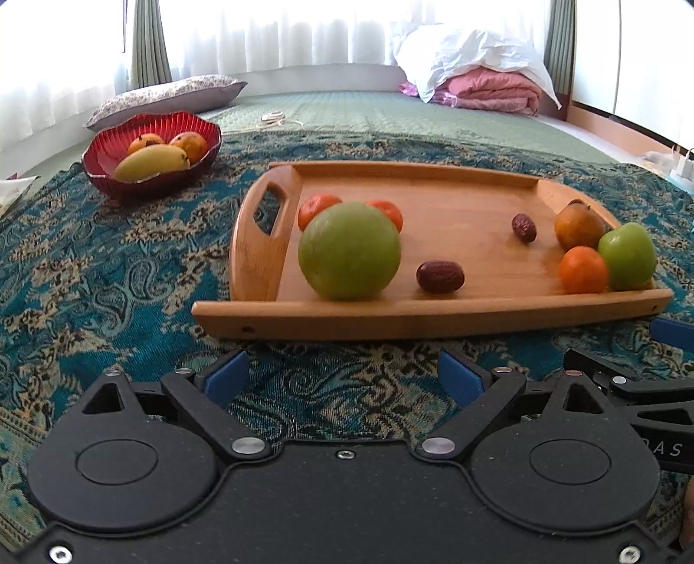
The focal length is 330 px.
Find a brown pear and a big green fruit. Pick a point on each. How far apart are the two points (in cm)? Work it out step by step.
Brown pear: pixel (579, 227), depth ≈ 22.7 cm
Big green fruit: pixel (349, 252), depth ≈ 16.9 cm
Gap in the image plane ≈ 20.5 cm
Depth gap = 22.7 - 16.9 = 5.8 cm
Total distance = sqrt(gap in the image plane^2 + depth gap^2) = sqrt(20.5^2 + 5.8^2) = 21.3 cm
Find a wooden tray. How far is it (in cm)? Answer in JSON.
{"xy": [434, 319], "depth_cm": 16.8}
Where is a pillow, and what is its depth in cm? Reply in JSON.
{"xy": [165, 98], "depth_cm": 96.9}
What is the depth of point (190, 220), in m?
0.301
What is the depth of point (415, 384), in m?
0.158
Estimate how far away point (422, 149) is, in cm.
50.7
